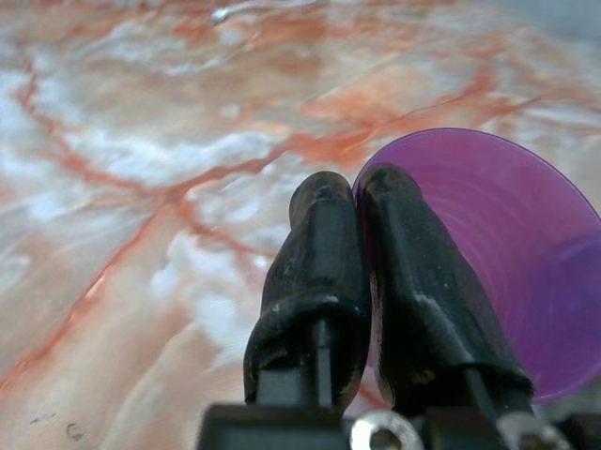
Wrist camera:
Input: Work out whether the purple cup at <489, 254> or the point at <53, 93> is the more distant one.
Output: Of the pair the purple cup at <489, 254> and the point at <53, 93>, the one farther out is the point at <53, 93>.
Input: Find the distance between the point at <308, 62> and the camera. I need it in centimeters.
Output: Along the camera's viewing axis, the point at <308, 62> is 42.8 centimeters out.
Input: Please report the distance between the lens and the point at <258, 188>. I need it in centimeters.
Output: From where the picture was taken, the point at <258, 188> is about 25.2 centimeters away.
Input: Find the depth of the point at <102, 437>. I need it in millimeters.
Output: The point at <102, 437> is at a depth of 138 millimeters.
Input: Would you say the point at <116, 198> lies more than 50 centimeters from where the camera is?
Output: no
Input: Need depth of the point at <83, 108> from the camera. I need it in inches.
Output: The estimated depth of the point at <83, 108> from the camera is 12.5 inches.
